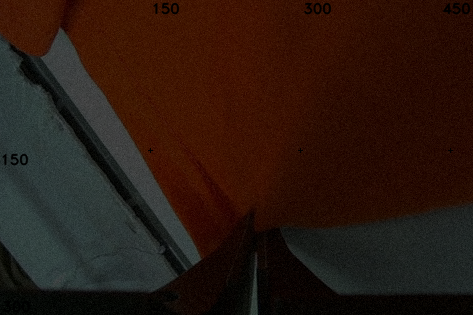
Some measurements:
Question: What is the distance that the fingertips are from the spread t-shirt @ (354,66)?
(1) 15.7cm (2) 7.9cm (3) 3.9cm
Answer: 2

